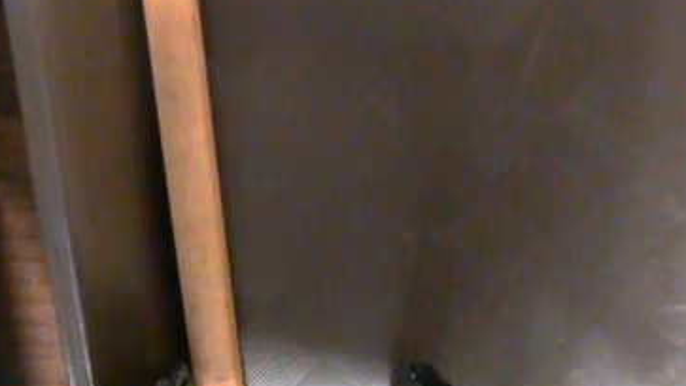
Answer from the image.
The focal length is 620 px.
the spot at x=384, y=373 distance to camera	10 cm
the spot at x=33, y=74 depth value	8 cm
the brown tray at x=530, y=218 depth	9 cm
depth at the wooden chopstick at x=182, y=163	9 cm
the spot at x=671, y=180 distance from lens	9 cm
the spot at x=174, y=2 distance from lens	9 cm
the brown tray at x=530, y=218 → the wooden chopstick at x=182, y=163 length	5 cm
